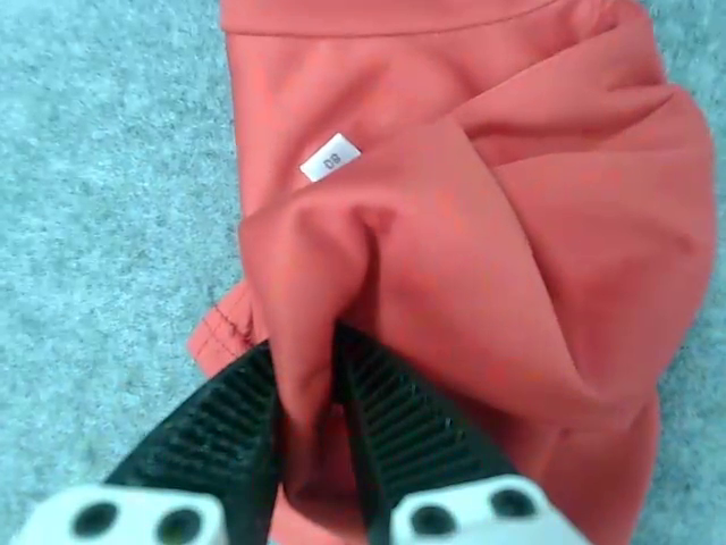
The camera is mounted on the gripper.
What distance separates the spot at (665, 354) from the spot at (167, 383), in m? 0.152
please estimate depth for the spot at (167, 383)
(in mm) 171
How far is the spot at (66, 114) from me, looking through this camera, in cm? 15.8
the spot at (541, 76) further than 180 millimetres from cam no
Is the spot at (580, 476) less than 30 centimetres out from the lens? yes
